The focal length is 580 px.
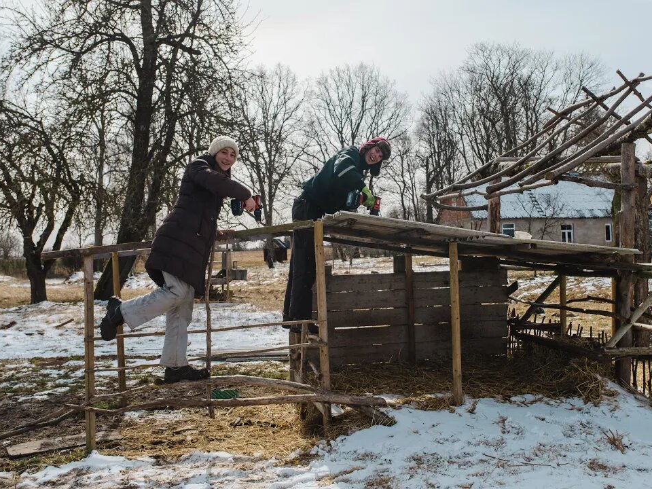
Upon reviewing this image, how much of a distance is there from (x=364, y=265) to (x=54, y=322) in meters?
17.7

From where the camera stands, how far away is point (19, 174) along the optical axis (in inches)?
564

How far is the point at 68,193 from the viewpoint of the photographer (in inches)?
580

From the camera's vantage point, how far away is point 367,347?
21.3 ft

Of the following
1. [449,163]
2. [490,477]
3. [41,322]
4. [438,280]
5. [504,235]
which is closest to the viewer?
[490,477]

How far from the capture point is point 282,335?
11.0 meters

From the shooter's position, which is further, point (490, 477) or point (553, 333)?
point (553, 333)

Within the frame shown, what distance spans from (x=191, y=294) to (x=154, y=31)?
1236 centimetres

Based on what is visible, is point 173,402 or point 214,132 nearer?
point 173,402

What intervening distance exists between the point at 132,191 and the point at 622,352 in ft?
38.8

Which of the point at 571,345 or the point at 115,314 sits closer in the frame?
the point at 115,314

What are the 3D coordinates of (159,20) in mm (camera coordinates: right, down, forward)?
(-4243, -5718, 14896)

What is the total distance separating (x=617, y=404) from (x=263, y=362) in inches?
192

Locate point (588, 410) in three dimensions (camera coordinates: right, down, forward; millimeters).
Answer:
(2400, 1518, 5256)

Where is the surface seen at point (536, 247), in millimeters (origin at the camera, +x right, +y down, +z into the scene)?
(1914, 28, 5228)

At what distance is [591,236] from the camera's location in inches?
1511

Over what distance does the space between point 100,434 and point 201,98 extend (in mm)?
10241

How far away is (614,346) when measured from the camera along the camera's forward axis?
5857 mm

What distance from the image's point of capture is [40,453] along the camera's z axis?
16.0 ft

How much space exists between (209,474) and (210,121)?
11.2m

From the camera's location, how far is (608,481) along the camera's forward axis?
157 inches

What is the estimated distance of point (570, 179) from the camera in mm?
5921

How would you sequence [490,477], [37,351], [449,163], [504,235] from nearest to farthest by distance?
[490,477], [504,235], [37,351], [449,163]
